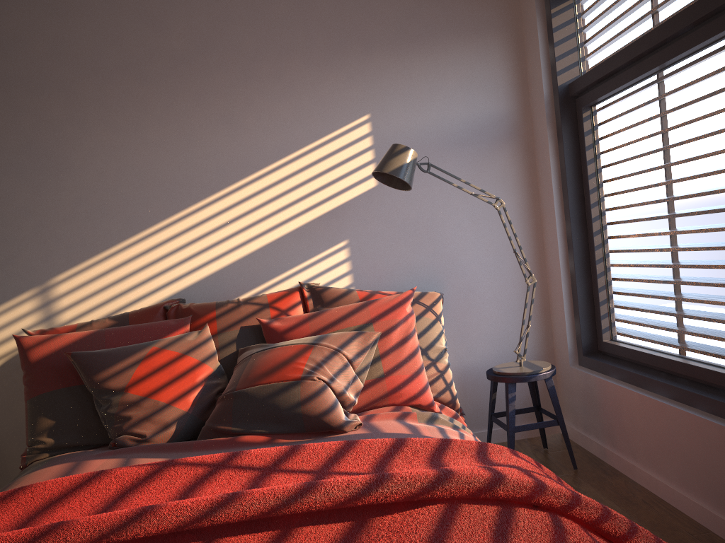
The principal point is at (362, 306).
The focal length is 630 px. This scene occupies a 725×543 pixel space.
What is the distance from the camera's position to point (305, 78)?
10.7 feet

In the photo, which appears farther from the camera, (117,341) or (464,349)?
(464,349)

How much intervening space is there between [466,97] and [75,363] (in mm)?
2335

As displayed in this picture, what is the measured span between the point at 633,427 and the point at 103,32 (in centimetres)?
316

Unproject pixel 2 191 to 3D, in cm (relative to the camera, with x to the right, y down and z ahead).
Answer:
(-181, -58, 315)

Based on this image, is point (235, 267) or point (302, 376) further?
point (235, 267)

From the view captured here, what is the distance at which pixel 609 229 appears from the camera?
3068mm

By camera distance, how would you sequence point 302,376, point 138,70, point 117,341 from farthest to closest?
point 138,70
point 117,341
point 302,376

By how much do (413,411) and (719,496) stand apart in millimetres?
1128

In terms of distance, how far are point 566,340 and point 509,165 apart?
995mm

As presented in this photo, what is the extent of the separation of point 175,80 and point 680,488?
2.97m

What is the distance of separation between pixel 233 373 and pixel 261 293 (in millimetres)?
779

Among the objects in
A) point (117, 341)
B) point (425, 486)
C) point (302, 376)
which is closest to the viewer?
point (425, 486)

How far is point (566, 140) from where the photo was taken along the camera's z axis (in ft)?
10.4

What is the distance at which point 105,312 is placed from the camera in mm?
3241

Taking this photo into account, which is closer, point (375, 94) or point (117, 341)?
point (117, 341)

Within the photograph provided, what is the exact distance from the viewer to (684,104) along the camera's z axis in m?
2.39

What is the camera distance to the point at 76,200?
10.5 feet

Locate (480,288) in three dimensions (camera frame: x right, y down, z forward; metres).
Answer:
(0.65, -0.09, 3.44)

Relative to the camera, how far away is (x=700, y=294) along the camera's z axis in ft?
8.00

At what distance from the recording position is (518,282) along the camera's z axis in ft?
11.4

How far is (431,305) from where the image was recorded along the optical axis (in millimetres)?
3174

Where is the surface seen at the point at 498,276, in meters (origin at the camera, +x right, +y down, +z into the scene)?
(0.75, -0.16, 3.45)
